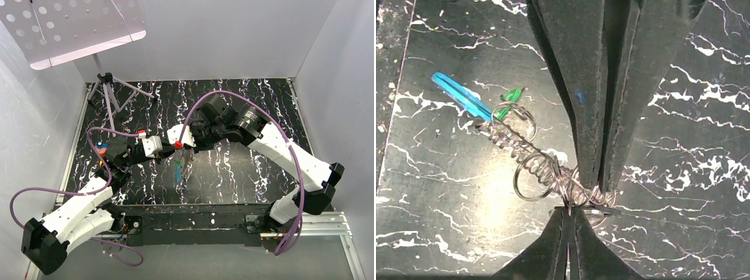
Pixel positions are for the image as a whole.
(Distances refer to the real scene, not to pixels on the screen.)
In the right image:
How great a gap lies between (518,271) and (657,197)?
0.433m

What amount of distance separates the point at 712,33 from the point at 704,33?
13 mm

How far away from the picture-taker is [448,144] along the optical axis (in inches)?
15.58

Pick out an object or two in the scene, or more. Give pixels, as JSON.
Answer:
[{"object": "blue key", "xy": [461, 95]}, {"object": "green key", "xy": [511, 93]}]

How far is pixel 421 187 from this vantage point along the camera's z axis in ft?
1.282

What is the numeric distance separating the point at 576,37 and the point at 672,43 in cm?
2.6

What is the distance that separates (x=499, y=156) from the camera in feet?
1.357

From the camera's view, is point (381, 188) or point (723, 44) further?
point (723, 44)

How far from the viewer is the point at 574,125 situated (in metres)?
0.122

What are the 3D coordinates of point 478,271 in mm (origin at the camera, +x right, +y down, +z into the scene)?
(-104, 161, 417)

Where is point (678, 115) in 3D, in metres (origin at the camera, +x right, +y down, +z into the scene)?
(0.159, -0.034, 0.480)

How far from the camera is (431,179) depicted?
394mm

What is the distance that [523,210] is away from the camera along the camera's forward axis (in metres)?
0.427

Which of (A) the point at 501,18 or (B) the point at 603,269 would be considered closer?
(B) the point at 603,269

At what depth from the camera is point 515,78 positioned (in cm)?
41.2

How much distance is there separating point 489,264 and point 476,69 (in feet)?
0.762

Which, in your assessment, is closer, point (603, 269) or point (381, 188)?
point (603, 269)

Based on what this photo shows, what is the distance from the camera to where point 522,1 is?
1.334 feet
